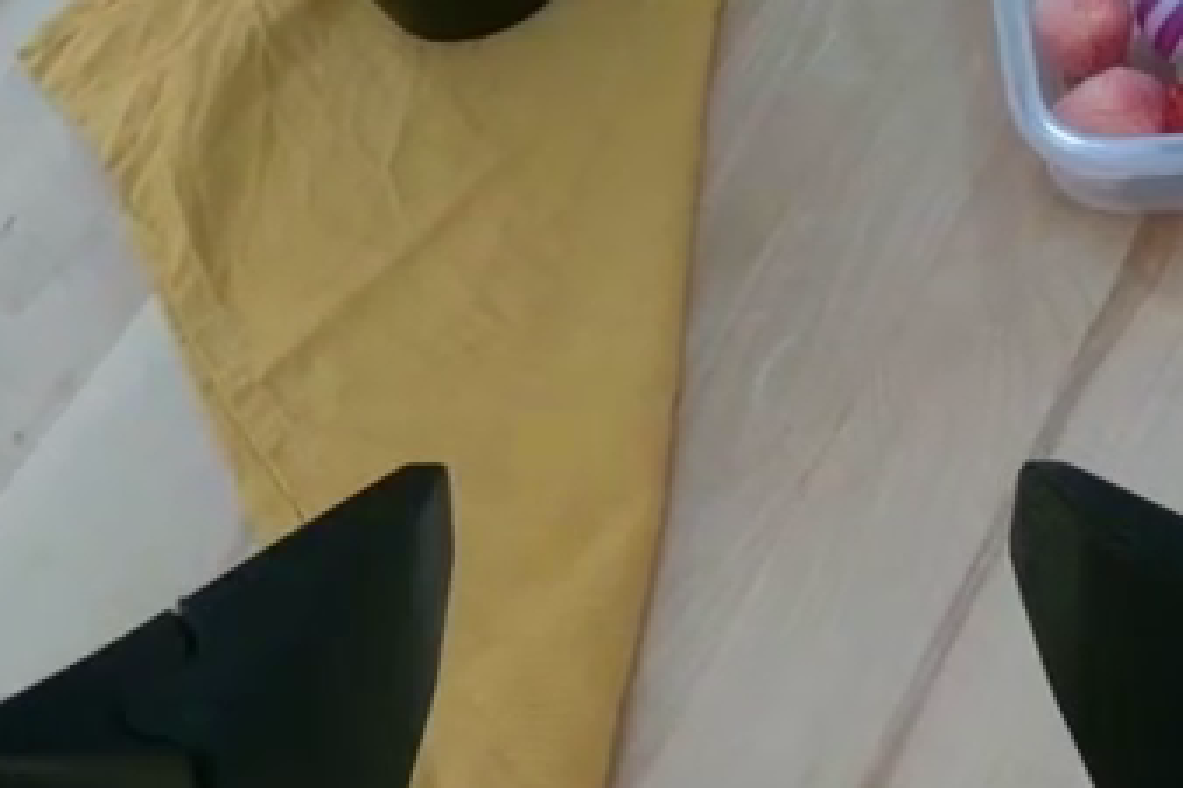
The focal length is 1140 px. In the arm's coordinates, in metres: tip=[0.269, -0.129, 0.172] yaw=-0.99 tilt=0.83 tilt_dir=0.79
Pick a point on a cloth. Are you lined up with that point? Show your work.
Cloth: pixel (407, 204)
Where the gripper would land if it went straight down: (852, 736)
Error right in the image ~ -0.131 m
Error up in the image ~ 0.170 m
Image right, in the arm's axes = (cos(yaw), sin(yaw)) = (cos(-0.99), sin(-0.99)) = (0.549, -0.836)
Image up, in the arm's axes = (-sin(yaw), cos(yaw)) = (0.836, 0.549)
Move = error right * image right + error up * image up = -0.131 * (0.549, -0.836) + 0.170 * (0.836, 0.549) = (0.070, 0.203) m
Target = tip + move = (0.269, -0.129) + (0.070, 0.203) = (0.339, 0.074) m
Distance to move = sqrt(0.070**2 + 0.203**2) = 0.215 m
Lined up (within 0.02 m)? 0.215 >= 0.02, so no
